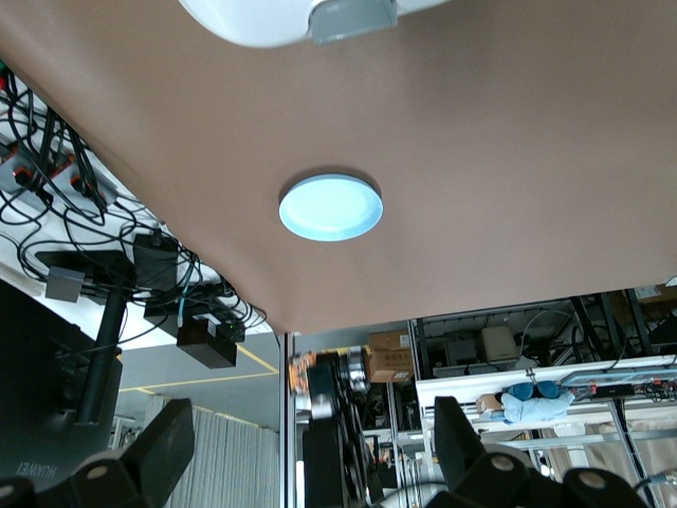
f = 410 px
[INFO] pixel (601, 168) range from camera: 70 cm
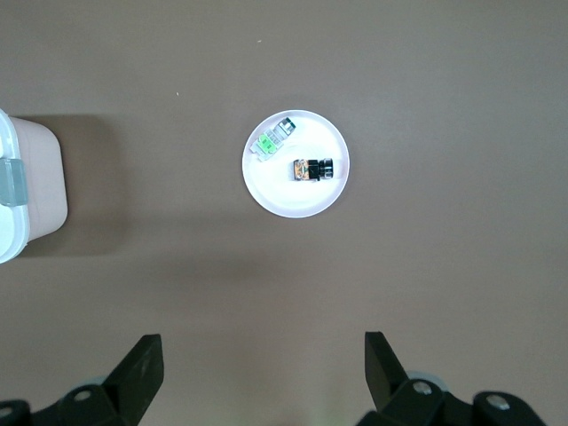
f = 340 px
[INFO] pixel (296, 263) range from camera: 63 cm
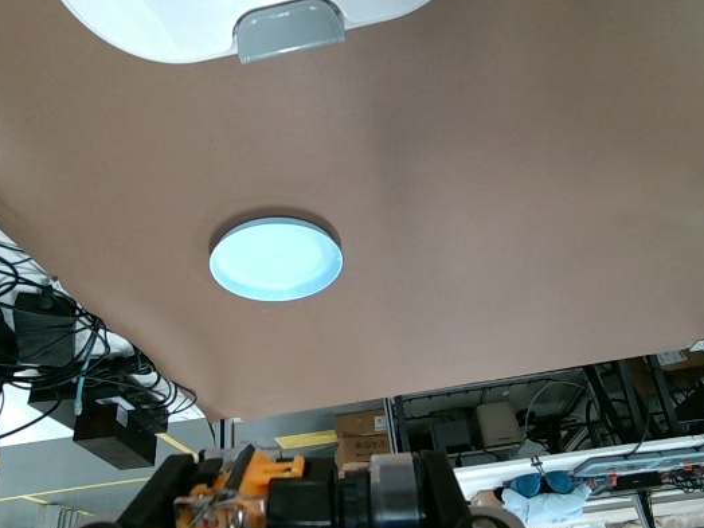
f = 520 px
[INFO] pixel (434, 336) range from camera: 102 cm
